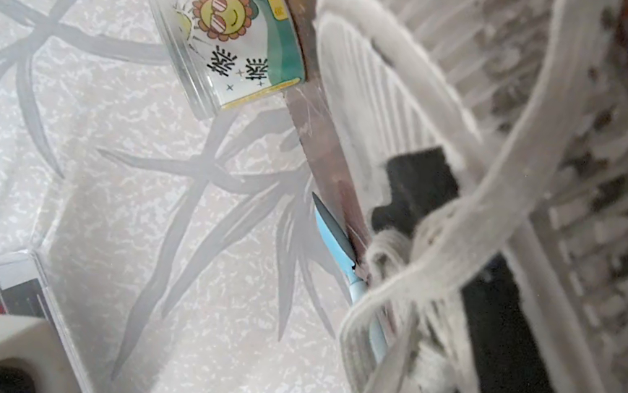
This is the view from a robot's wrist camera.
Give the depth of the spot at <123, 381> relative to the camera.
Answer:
Around 638 millimetres.
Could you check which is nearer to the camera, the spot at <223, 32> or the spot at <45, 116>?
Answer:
The spot at <223, 32> is nearer.
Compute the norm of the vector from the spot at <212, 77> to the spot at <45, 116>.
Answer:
About 363 millimetres apart.
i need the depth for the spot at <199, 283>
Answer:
I'd say 645 millimetres.
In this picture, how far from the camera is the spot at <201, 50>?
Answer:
Estimated at 353 millimetres.
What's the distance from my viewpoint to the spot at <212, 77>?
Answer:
About 360 millimetres.
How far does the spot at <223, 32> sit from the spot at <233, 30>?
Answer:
It comes to 6 millimetres.
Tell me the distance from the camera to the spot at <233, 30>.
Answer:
353 millimetres or so.
